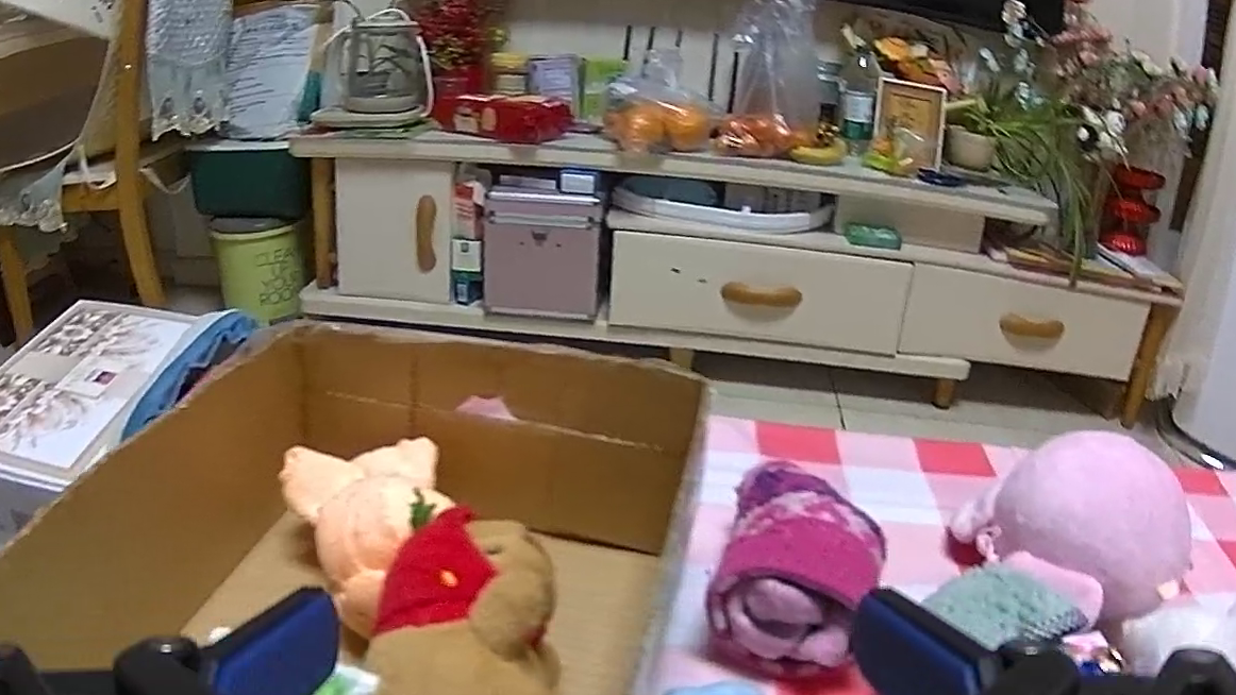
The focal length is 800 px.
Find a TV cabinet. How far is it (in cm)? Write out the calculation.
Location: (714, 282)
Edges: (716, 350), (743, 159)
Size in the image = √((743 - 716)² + (350 - 159)²) = 193 px
Physical size ≈ 34.3 cm
Depth = focal length × physical size / size in the image = 800 × 34.3 / 193 = 142.2 cm
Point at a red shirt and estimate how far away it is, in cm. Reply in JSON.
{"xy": [436, 575], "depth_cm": 24.9}
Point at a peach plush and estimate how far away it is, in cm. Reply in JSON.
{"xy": [352, 505], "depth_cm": 30.6}
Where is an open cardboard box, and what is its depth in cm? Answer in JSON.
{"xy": [501, 377], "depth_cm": 36.1}
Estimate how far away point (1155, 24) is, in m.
1.234
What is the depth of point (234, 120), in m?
1.478
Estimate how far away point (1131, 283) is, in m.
1.260
